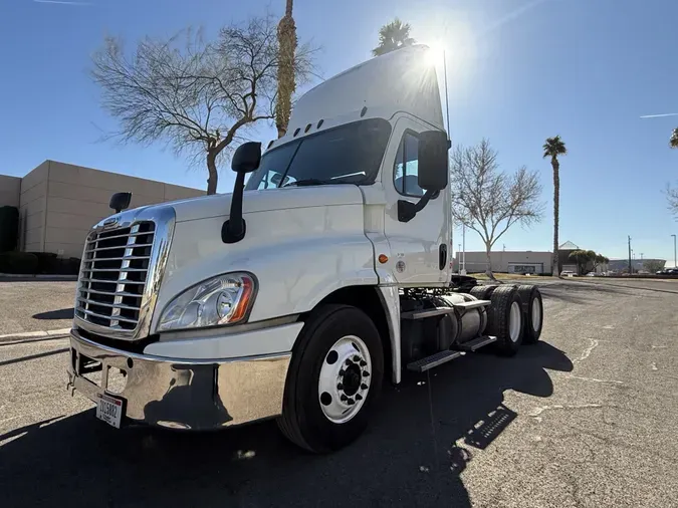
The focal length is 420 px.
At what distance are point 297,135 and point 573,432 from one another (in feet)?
12.4

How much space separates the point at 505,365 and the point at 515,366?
0.43ft

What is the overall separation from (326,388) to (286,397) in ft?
1.12

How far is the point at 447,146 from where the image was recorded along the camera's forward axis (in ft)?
13.1

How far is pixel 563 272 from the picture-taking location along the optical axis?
211 feet

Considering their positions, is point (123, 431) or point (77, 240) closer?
point (123, 431)

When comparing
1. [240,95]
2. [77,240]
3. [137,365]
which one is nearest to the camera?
[137,365]

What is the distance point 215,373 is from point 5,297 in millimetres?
12167

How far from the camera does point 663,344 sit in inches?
293

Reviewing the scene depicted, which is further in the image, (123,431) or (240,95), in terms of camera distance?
(240,95)

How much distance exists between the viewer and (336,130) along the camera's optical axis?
13.8ft

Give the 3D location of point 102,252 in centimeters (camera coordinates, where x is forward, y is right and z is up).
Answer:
(298, -166, 1)

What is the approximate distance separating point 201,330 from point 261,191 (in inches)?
45.7

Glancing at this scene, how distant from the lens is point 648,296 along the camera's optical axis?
18.5m

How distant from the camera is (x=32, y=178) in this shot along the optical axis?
28.7 meters

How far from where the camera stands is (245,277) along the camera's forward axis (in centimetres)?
259

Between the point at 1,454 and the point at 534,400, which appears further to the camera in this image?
the point at 534,400

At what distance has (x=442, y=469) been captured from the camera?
112 inches

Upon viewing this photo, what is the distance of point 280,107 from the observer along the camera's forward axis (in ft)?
56.3

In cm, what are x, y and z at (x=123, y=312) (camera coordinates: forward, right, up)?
(266, -136, -37)

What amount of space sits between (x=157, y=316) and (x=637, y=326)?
1056cm

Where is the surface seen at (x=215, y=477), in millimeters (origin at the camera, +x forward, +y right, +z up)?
(2699, -786, -1421)

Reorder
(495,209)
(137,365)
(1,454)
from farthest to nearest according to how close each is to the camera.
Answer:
(495,209) → (1,454) → (137,365)
